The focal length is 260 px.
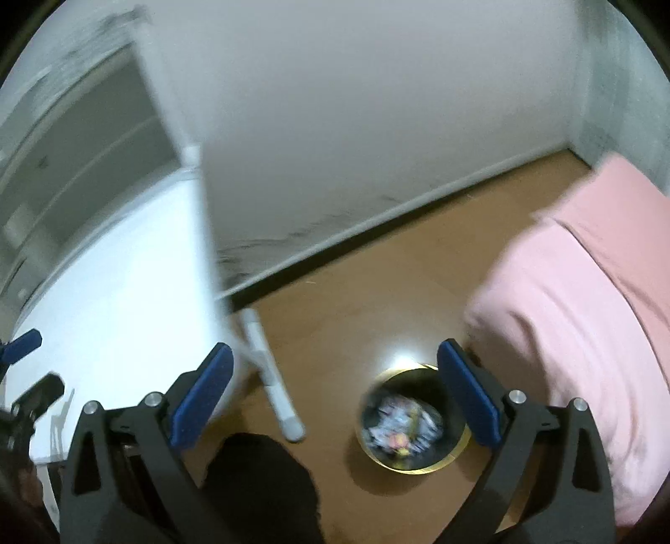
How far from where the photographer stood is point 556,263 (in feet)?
1.287

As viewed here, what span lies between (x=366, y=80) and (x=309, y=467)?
3.665 ft

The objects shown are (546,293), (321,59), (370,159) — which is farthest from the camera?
(370,159)

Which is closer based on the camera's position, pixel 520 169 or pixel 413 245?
pixel 413 245

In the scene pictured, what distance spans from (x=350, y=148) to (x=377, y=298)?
1.691 feet

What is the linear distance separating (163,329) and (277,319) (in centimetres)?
73.7

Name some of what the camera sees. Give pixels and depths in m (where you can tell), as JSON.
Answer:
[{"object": "pink bed", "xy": [586, 314]}, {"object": "bin", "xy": [411, 427], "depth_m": 0.545}, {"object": "wooden floor", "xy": [376, 301], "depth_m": 0.898}]

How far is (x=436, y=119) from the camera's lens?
0.770 meters

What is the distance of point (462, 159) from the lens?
3.206ft

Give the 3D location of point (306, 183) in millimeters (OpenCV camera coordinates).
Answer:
(-89, -275, 737)

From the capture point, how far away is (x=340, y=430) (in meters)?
0.649

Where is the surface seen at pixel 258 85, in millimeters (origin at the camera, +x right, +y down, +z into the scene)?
(-185, -446, 466)

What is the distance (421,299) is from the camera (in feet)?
2.876

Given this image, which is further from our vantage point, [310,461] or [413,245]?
[413,245]

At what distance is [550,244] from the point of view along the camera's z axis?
42.7 cm

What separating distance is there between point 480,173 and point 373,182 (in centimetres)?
69.0

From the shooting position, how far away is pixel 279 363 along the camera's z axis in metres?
0.803

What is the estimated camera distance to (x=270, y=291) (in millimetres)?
963
